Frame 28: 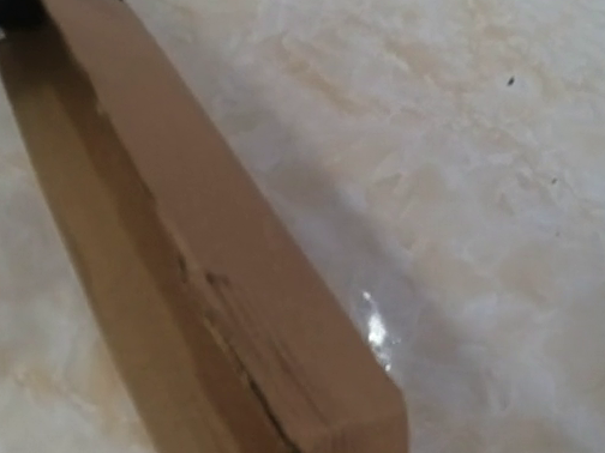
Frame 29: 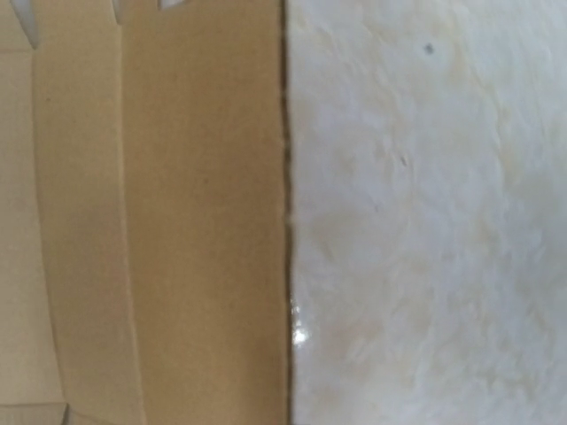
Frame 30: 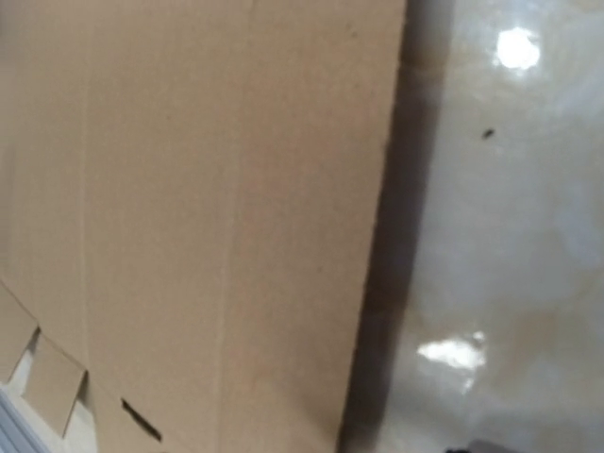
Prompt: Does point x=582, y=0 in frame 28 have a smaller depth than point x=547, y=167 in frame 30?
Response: No.

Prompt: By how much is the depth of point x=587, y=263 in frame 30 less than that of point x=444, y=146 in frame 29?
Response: 17.3 cm.

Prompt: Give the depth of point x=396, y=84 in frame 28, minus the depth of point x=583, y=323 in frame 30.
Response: 23.8 cm.

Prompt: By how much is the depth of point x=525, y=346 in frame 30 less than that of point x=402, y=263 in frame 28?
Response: 17.9 cm.

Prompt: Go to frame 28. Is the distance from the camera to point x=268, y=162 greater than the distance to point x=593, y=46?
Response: No.

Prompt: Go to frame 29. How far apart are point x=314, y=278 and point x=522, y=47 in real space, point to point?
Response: ~19.7 cm.

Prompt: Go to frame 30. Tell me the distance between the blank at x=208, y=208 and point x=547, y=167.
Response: ~8.9 cm.

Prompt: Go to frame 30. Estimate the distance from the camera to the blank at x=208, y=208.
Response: ~13.4 cm.

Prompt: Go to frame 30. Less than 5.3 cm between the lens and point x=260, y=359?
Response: No.

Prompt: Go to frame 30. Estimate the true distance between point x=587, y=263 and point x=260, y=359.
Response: ~8.3 cm.

